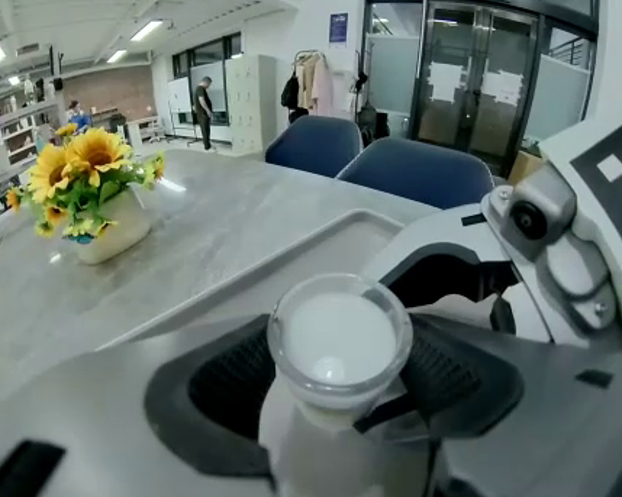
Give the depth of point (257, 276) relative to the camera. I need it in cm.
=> 22.4 cm
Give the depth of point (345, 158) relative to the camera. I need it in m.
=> 0.725 m
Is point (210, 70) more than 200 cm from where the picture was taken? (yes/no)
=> yes
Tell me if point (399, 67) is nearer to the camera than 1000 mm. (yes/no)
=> no
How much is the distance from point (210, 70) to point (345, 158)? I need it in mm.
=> 5765 mm
